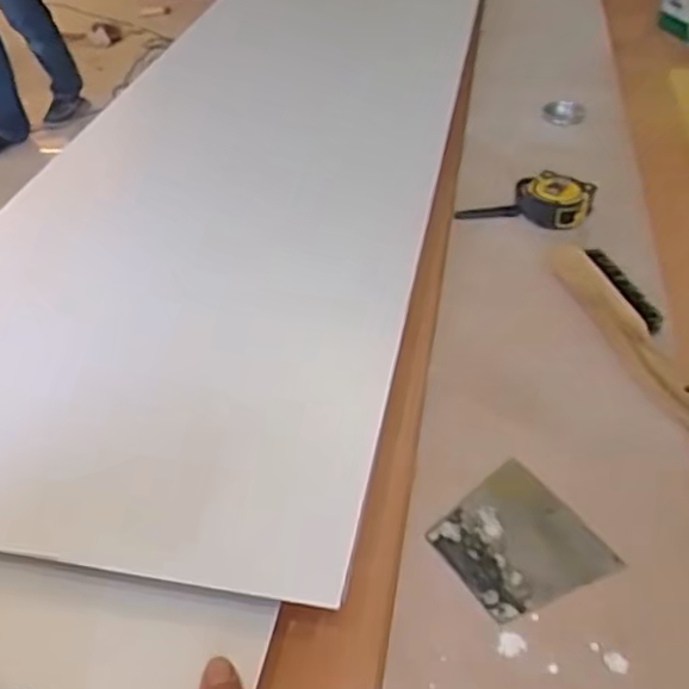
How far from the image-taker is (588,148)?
0.962 m

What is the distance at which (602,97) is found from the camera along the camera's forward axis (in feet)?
3.327

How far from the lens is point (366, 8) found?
4.722 ft

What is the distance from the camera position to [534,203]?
2.586ft

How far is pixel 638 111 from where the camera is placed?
1168 millimetres

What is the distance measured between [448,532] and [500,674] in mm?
101

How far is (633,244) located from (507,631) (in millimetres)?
517

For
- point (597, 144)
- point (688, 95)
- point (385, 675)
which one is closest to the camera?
point (385, 675)

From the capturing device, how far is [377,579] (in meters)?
0.484

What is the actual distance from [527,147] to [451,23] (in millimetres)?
548

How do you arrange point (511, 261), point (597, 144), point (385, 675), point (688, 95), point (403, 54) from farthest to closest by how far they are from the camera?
1. point (403, 54)
2. point (688, 95)
3. point (597, 144)
4. point (511, 261)
5. point (385, 675)

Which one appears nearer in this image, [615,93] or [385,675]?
[385,675]

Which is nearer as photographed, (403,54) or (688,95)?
(688,95)

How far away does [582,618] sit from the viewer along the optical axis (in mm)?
454

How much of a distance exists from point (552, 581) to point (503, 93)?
75.7 centimetres

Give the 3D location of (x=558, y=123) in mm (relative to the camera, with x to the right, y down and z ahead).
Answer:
(293, -303, 984)

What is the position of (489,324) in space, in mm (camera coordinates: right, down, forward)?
(140, -19, 693)

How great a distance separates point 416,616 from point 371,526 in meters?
0.071

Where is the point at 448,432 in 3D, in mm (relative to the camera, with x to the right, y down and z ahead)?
(84, 71, 581)

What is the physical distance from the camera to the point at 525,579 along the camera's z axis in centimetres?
47.6

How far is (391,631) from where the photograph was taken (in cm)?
46.4

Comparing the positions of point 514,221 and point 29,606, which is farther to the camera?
point 514,221
